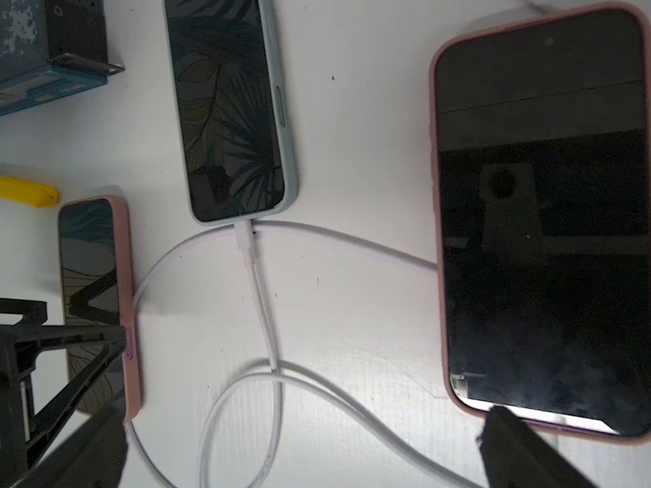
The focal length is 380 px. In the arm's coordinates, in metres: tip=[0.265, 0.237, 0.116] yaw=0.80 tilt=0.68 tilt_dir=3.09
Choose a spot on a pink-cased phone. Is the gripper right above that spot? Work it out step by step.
Pink-cased phone: at (570, 431)
Spot straight below the gripper: (403, 323)
Offset right in the image ≈ 0.066 m
Offset up in the image ≈ -0.028 m
Image right, in the arm's axes = (cos(yaw), sin(yaw)) = (cos(0.80), sin(0.80)) = (0.697, 0.717)
Image up, in the arm's axes = (-sin(yaw), cos(yaw)) = (-0.717, 0.697)
Move = offset right × image right + offset up × image up = 0.066 × (0.697, 0.717) + (-0.028) × (-0.717, 0.697) = (0.066, 0.028) m
Target = tip + move = (0.265, 0.237) + (0.066, 0.028) = (0.331, 0.265) m
Length of the move = √(0.066² + 0.028²) = 0.072 m
Lined up (within 0.02 m)? 0.072 ≥ 0.02, so no
